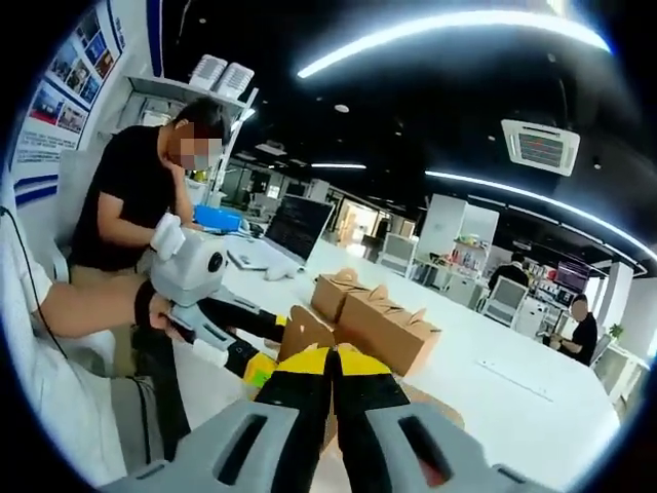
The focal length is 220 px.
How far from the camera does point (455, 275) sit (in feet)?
9.346

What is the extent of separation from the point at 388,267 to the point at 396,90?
2.343 meters

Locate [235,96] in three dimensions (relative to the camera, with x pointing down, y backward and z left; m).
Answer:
(-1.566, -1.657, 0.996)

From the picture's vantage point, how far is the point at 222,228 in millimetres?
1023

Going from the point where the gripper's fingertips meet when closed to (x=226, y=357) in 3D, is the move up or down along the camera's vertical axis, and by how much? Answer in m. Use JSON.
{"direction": "down", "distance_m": 0.039}

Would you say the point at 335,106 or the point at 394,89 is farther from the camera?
the point at 335,106

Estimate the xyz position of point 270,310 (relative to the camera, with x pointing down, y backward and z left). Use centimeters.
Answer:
(13.2, -43.1, 13.1)

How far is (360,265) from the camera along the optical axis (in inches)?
48.53

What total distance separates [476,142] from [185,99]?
12.040ft

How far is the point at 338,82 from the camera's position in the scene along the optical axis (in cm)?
222.5

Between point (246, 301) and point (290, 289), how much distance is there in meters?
0.341

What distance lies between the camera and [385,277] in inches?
43.53

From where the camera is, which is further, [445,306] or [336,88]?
[336,88]

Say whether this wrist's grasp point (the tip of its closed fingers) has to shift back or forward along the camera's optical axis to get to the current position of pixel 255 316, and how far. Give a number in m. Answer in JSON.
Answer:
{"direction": "forward", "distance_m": 0.101}

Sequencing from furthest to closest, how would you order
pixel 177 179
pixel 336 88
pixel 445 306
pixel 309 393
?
pixel 336 88 → pixel 445 306 → pixel 177 179 → pixel 309 393

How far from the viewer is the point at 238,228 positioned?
1.128 m

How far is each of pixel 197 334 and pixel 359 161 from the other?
17.390ft

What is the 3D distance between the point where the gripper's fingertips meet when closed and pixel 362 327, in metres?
0.305

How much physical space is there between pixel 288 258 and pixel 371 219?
471.9 cm

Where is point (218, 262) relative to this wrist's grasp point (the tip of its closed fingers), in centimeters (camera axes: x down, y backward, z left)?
(-4.1, -7.0, 12.7)

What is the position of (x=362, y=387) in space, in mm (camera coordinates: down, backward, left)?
(55, -72, -12)

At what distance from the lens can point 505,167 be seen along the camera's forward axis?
95.74 inches

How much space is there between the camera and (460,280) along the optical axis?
9.056 ft

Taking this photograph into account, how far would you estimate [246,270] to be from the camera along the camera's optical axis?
602 mm

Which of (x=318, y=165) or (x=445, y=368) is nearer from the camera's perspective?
(x=445, y=368)

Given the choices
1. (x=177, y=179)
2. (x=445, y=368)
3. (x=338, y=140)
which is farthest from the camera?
(x=338, y=140)

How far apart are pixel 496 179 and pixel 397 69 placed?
104.65 inches
